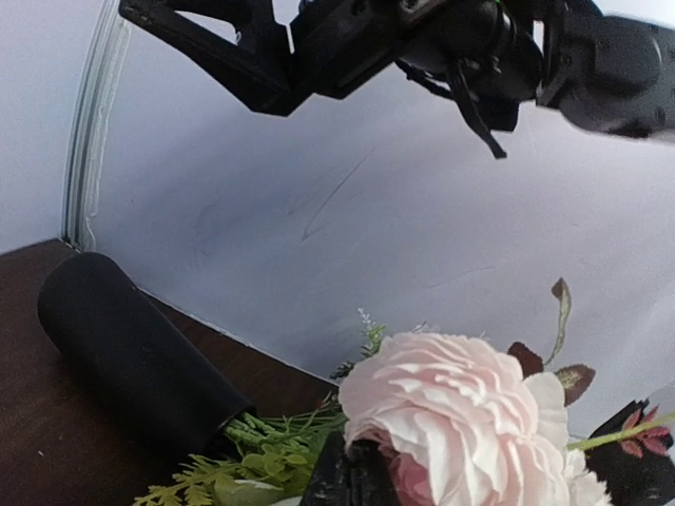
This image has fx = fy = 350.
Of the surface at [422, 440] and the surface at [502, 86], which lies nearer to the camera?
surface at [422, 440]
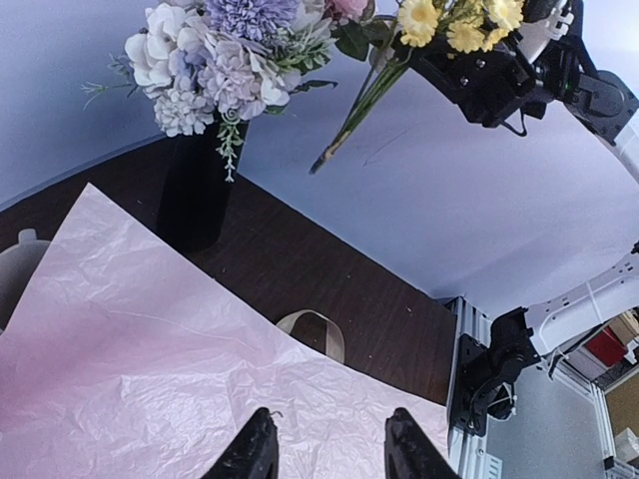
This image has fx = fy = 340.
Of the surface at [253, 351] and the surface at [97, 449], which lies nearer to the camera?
surface at [97, 449]
